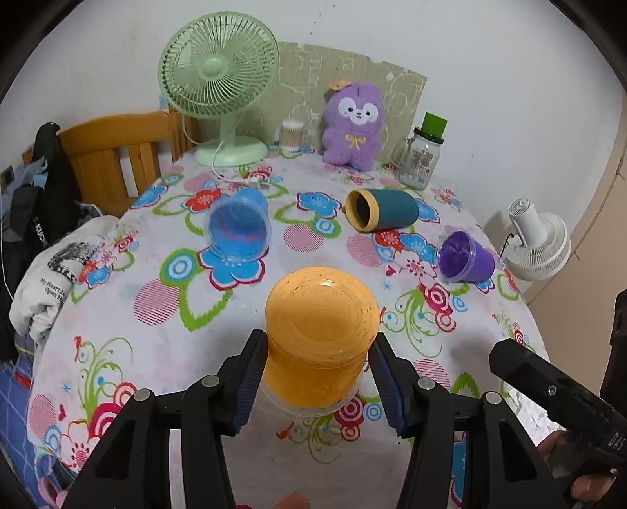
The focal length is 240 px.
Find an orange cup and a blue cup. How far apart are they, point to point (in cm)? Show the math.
Orange cup: at (321, 313), depth ≈ 10.1 cm
Blue cup: at (238, 221), depth ≈ 29.6 cm
Difference across the image ≈ 13.1 cm
Depth difference = 29.6 − 10.1 = 19.5 cm
Distance = √(difference across the image² + depth difference²) = √(13.1² + 19.5²) = 23.5 cm
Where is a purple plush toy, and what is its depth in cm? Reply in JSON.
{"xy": [353, 114], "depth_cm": 43.7}
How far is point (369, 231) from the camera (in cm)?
34.3
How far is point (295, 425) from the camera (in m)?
0.163
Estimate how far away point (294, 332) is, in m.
0.095
